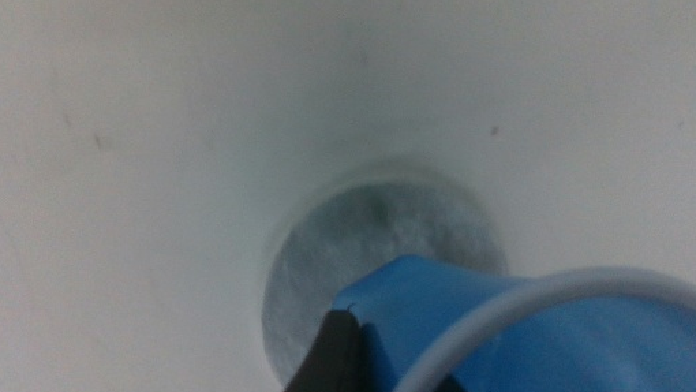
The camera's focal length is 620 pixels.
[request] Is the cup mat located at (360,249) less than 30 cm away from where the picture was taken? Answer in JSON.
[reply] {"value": true}
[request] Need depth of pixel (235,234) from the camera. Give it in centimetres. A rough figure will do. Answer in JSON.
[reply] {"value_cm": 19}
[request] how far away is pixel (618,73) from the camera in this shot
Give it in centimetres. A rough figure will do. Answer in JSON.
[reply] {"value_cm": 21}
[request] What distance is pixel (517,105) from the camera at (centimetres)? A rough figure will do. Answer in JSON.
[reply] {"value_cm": 21}
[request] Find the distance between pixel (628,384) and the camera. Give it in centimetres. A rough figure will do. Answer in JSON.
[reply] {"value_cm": 18}
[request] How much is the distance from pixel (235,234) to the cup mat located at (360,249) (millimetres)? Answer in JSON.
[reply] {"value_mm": 40}
